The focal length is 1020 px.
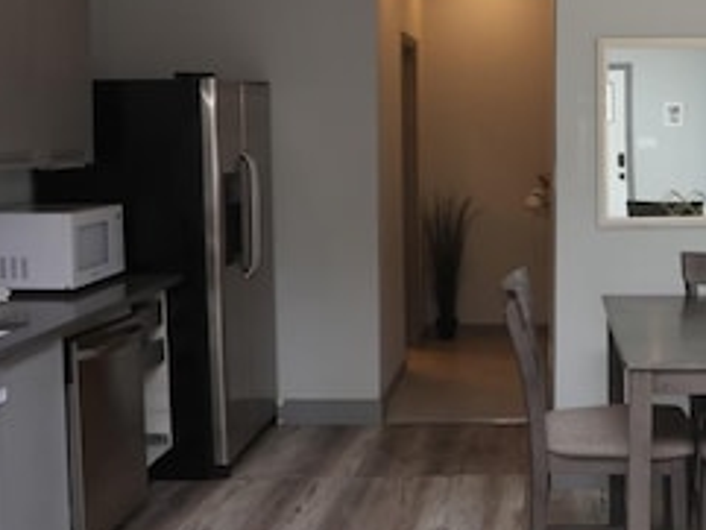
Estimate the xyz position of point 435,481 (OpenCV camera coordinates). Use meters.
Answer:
(0.36, 0.92, 4.40)

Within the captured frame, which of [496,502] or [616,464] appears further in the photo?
[496,502]

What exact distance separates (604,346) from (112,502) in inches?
75.0

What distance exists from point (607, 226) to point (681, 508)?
1.53 metres

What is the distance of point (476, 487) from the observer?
430 centimetres

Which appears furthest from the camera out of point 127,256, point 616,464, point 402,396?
point 402,396

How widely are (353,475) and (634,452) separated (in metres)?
2.12

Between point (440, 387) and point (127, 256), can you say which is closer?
point (127, 256)

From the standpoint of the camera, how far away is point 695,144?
3.94 metres

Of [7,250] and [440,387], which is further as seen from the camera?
[440,387]

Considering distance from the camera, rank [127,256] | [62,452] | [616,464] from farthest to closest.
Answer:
[127,256] > [62,452] > [616,464]

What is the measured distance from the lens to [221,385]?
15.1 feet

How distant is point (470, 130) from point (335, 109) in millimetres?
2520

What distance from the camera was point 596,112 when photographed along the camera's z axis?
13.1ft

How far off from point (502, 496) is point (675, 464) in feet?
4.89

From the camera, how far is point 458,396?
5.81 metres

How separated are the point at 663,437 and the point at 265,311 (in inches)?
104

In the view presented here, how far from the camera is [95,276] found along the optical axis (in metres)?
4.16

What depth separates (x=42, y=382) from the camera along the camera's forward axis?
11.2 ft

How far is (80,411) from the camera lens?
362 cm

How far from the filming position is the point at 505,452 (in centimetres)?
477

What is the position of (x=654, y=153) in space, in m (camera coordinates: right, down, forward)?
(1.22, -0.45, 3.98)

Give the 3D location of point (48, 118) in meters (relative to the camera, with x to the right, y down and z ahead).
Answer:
(-1.08, -0.55, 4.08)
